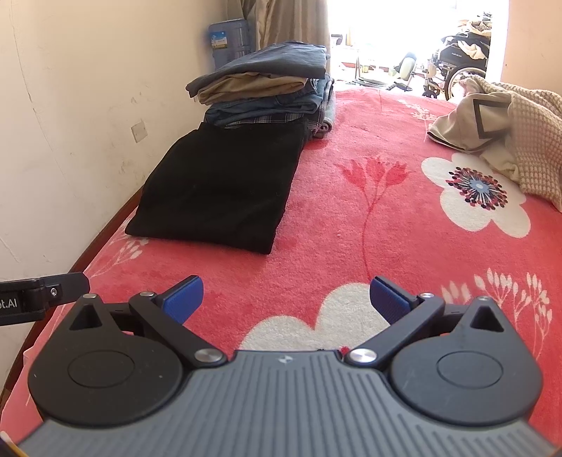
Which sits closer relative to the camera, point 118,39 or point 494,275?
point 494,275

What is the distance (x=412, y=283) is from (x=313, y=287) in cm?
11.7

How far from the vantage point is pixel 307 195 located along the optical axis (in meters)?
0.39

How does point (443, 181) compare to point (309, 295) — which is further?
point (443, 181)

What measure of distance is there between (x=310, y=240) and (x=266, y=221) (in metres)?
0.06

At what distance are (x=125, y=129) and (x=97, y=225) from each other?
18.28 inches

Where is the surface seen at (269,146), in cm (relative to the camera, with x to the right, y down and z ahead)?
(-2.8, -12.6, 41.5)

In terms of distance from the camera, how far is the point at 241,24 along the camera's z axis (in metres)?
1.29

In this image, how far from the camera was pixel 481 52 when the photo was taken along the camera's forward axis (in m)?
1.24

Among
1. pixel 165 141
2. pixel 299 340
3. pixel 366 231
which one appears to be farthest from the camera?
pixel 165 141

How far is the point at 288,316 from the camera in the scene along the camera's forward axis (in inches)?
10.29

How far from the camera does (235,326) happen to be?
25.5 centimetres

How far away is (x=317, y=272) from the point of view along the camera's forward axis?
0.30 metres

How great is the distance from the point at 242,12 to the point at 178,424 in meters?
1.93

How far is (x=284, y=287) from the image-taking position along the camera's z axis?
28.7 centimetres

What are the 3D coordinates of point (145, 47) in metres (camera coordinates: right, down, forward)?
(-0.702, -0.872, 0.939)

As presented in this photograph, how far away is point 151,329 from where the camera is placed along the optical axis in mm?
70

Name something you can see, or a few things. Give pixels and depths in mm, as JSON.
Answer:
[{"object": "folded black garment", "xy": [218, 186], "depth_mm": 363}, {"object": "red flowered blanket", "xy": [351, 225], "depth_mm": 349}]
